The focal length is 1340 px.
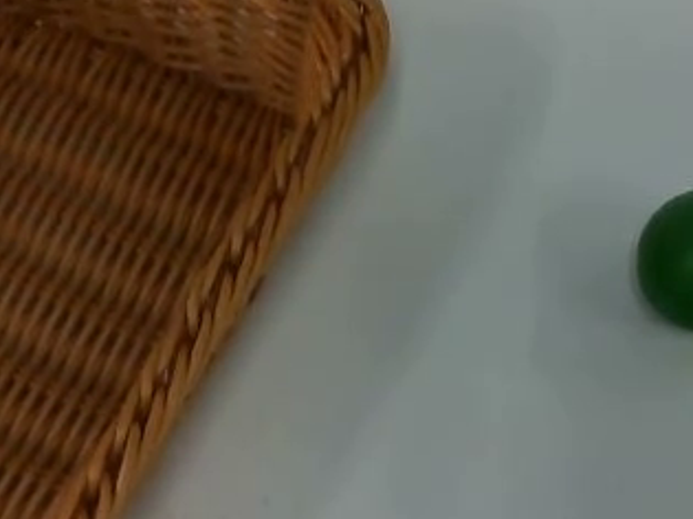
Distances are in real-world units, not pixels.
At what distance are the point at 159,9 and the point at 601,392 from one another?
184mm

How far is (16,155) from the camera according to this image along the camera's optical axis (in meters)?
0.448

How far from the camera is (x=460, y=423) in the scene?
397 millimetres

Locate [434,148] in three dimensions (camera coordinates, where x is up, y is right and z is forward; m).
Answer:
(0.036, 0.029, 0.440)

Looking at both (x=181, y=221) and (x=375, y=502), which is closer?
(x=375, y=502)

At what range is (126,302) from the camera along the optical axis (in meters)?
0.419

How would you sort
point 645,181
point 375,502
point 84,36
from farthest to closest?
point 84,36 → point 645,181 → point 375,502

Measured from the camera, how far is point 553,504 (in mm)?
383

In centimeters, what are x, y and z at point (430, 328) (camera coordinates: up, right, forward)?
(-2.1, 2.6, 41.2)

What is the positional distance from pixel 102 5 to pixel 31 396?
0.427 ft

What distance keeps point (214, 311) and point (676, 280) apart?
5.20 inches

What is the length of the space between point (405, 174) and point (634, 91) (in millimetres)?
81

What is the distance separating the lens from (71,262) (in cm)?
42.7

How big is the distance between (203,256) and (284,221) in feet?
0.177

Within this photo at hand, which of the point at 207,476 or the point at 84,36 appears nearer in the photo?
the point at 207,476

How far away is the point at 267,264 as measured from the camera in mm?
381

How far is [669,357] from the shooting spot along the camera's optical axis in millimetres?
399

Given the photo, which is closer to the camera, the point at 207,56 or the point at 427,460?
the point at 427,460

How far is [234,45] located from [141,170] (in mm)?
50

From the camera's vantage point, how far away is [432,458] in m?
0.393

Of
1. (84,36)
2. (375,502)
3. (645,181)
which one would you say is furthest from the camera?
(84,36)

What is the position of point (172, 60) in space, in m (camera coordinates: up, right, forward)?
(0.065, -0.056, 0.452)

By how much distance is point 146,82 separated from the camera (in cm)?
45.5
